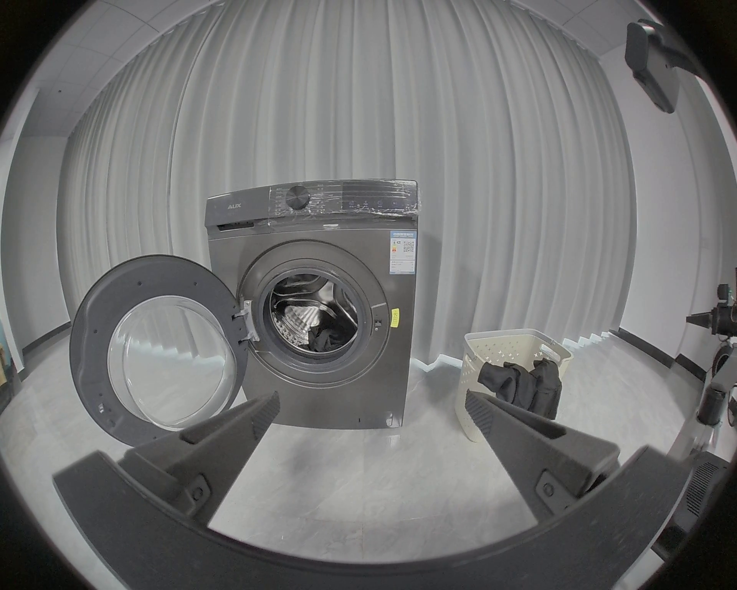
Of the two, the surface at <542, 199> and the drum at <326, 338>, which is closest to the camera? drum at <326, 338>
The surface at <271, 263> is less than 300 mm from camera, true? No
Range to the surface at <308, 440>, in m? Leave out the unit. 0.632
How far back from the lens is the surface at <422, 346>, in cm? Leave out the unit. 109.2
